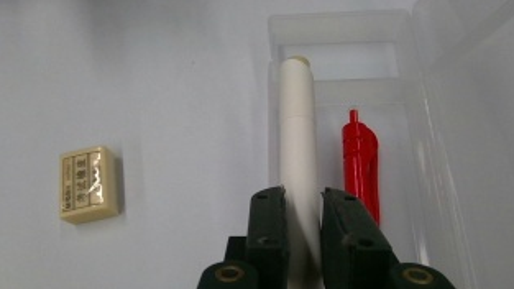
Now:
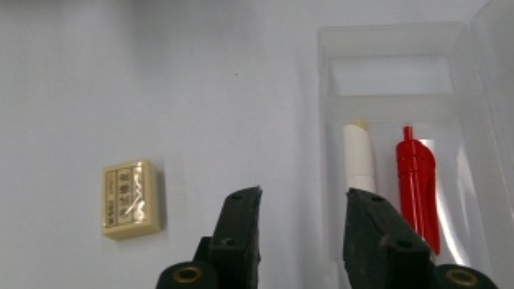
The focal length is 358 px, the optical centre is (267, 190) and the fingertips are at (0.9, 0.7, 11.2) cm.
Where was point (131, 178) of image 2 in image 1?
[87, 164]
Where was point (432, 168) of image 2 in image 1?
[375, 148]
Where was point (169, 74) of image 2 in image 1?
[127, 63]
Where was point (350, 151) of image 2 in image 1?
[299, 135]
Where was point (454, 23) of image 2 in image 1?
[398, 11]
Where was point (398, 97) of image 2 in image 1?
[344, 82]
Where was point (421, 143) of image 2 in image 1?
[365, 125]
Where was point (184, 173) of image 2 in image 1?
[142, 158]
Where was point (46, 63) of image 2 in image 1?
[3, 53]
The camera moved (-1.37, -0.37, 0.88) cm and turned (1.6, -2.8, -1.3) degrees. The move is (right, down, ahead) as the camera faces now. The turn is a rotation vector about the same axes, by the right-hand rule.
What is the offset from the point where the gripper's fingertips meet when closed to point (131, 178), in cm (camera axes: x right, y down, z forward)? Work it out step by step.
Match in image 1: (87, 164)
Lens distortion: small
Corrected for the turn = (87, 164) rotated by (-1.6, 2.8, 1.3) degrees = (109, 171)
Parallax in x = 109 - 131 = -22 px
Pixels from centre = 109 - 267 = -158 px
Depth = (focal length * move right - pixels from centre * move ahead) / parallax = (358 * (-1.37) - (-158) * 0.88) / (-22) = (-490.46 - (-139.04)) / (-22) = -351.42 / (-22) = 16.0 cm
Right of the camera = (x - centre x) * depth / focal length = (131 - 267) * 16.0 / 358 = -6.1 cm
Down from the camera = (y - centre y) * depth / focal length = (178 - 190) * 16.0 / 358 = -0.5 cm
Offset = (right, down, depth) - fingertips = (-6.1, -0.5, 16.0) - (0.9, 0.7, 11.2) = (-7.0, -1.2, 4.8) cm
If I closed now, would that point be between the fingertips? no
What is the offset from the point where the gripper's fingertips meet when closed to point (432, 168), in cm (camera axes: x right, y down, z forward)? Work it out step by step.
Match in image 1: (375, 148)
Lens distortion: small
Corrected for the turn = (375, 148) rotated by (-1.6, 2.8, 1.3) degrees = (395, 160)
Parallax in x = 395 - 432 = -37 px
Pixels from centre = 395 - 267 = 128 px
Depth = (focal length * move right - pixels from centre * move ahead) / parallax = (358 * (-1.37) - 128 * 0.88) / (-37) = (-490.46 - 112.64) / (-37) = -603.1 / (-37) = 16.3 cm
Right of the camera = (x - centre x) * depth / focal length = (432 - 267) * 16.3 / 358 = 7.5 cm
Down from the camera = (y - centre y) * depth / focal length = (168 - 190) * 16.3 / 358 = -1.0 cm
Offset = (right, down, depth) - fingertips = (7.5, -1.0, 16.3) - (0.9, 0.7, 11.2) = (6.6, -1.7, 5.1) cm
If I closed now, would that point be between the fingertips? no
